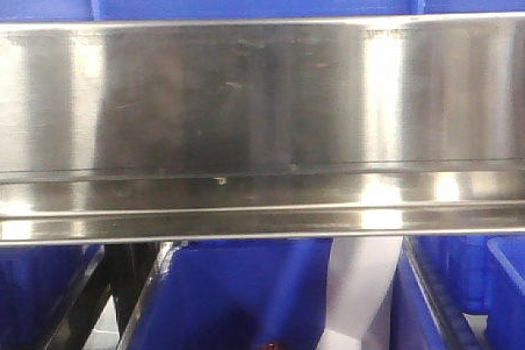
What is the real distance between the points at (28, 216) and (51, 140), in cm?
6.2
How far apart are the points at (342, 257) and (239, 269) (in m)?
0.157
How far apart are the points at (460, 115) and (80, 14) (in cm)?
17.1
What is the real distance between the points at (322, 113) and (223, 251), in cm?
65.4
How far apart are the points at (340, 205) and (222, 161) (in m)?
0.072
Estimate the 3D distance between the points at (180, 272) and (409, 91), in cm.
68.4
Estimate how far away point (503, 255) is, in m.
0.880
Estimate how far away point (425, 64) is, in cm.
24.1
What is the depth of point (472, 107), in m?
0.248
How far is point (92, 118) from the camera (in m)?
0.246
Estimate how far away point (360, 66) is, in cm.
24.1
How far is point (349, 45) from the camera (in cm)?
24.0
